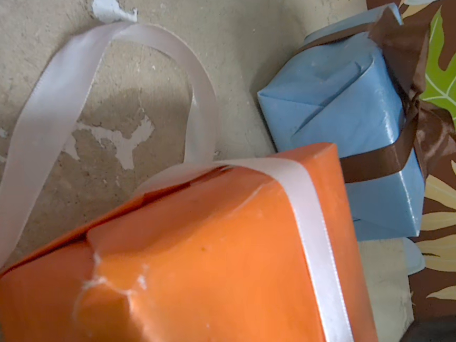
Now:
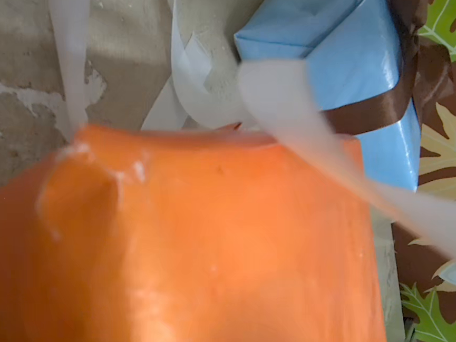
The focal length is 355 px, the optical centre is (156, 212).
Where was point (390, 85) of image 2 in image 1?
[391, 140]
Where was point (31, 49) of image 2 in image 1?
[103, 98]
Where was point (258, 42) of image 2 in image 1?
[277, 100]
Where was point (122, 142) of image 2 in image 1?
moved
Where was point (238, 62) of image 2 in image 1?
[260, 115]
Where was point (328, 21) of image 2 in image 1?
[337, 86]
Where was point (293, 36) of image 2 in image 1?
[307, 96]
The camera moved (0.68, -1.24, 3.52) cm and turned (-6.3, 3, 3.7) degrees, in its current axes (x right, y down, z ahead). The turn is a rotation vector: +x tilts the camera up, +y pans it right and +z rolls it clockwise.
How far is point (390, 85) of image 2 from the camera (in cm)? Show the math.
Match in image 1: (391, 140)
Lens distortion: small, but non-square pixels can throw off triangulation
Depth by eye ≈ 19.9 cm
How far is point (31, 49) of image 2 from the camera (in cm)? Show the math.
Match in image 1: (103, 98)
Lens distortion: small, but non-square pixels can throw off triangulation
Depth by eye ≈ 12.6 cm
